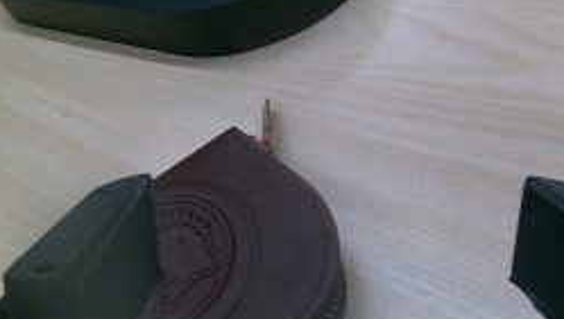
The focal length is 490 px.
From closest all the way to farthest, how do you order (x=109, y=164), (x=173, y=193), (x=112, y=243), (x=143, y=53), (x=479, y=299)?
(x=112, y=243) < (x=479, y=299) < (x=173, y=193) < (x=109, y=164) < (x=143, y=53)

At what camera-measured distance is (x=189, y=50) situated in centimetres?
25.8

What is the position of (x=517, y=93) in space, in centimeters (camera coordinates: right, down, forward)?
(9.1, -2.5, 18.8)

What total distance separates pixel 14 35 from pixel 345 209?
0.902 ft

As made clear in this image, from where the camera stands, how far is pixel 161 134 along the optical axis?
0.232m

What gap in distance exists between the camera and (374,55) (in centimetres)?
22.3

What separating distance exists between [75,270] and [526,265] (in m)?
0.079

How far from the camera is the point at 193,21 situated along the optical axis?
239mm

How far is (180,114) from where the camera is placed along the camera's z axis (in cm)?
23.8

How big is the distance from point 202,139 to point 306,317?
112mm

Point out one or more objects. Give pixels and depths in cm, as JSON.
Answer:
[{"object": "pouch", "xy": [250, 274], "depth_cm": 14.5}]

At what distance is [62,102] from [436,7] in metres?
0.200

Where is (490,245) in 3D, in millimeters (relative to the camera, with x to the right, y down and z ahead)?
(67, 28, 156)

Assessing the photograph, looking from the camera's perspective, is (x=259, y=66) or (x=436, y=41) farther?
(x=259, y=66)

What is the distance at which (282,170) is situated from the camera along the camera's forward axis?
0.166 m

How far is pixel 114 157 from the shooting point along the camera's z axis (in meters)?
0.232

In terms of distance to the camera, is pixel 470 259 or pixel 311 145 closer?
pixel 470 259

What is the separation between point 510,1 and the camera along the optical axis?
21.7 centimetres
